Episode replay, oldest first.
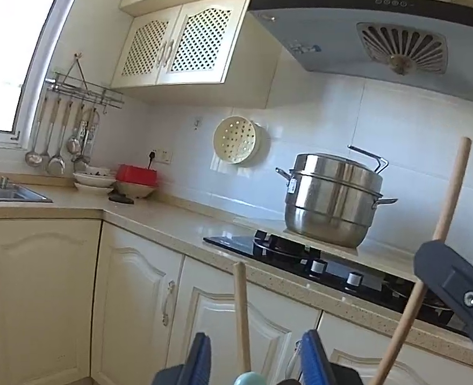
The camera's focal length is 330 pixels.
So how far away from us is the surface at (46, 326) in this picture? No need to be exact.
The camera is 934 millimetres from the surface at (46, 326).
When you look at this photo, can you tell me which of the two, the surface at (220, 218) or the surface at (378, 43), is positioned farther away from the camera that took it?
The surface at (220, 218) is further away.
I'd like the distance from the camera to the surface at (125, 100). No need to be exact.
1685 millimetres or so.
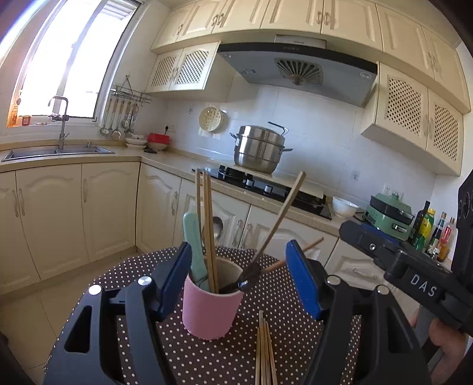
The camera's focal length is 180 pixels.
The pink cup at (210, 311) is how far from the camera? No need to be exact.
The pink cup at (210, 311) sits about 189 millimetres away.
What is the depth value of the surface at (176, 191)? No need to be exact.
Looks like 961 millimetres.
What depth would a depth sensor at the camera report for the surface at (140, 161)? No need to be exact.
Looks like 1064 millimetres.
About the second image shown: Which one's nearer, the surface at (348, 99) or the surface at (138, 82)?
The surface at (348, 99) is nearer the lens.
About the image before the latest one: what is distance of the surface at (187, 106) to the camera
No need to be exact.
Somewhere near 1703 millimetres.
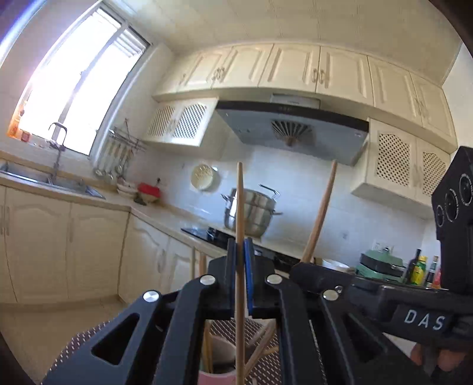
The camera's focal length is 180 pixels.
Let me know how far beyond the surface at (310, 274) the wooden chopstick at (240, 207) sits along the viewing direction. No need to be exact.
The gap is 43 millimetres.
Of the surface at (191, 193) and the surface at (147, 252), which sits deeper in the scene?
The surface at (191, 193) is further away.
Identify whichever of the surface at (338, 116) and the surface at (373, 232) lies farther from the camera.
I think the surface at (373, 232).
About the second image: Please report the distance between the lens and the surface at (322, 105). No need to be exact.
Roughly 1059 millimetres.
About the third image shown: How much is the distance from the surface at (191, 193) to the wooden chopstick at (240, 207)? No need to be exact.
The distance is about 1497 millimetres.
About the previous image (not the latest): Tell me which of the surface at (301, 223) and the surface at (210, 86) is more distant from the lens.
The surface at (210, 86).
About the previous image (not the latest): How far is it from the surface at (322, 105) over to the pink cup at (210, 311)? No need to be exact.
About 1333 millimetres.
